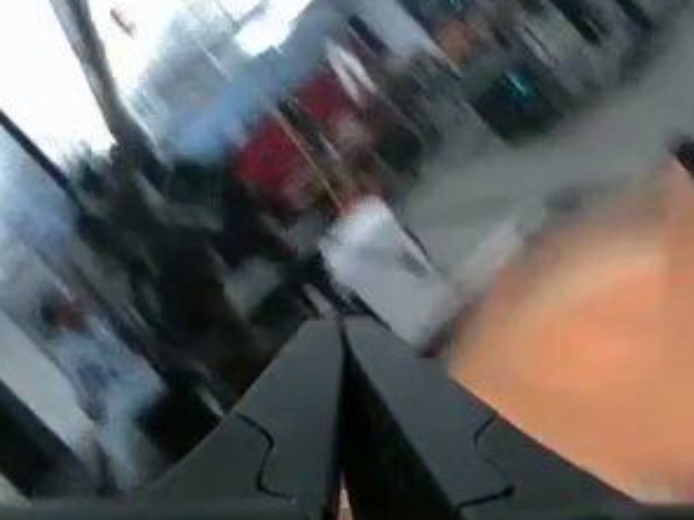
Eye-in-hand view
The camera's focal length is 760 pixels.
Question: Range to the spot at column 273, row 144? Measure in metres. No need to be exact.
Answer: That's 4.77 m.

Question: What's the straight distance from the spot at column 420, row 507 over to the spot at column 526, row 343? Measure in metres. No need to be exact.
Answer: I get 0.60 m.

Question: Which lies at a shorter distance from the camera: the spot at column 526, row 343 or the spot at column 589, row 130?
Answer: The nearer one is the spot at column 526, row 343.

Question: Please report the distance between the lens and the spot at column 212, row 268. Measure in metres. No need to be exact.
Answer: The depth is 0.74 m.

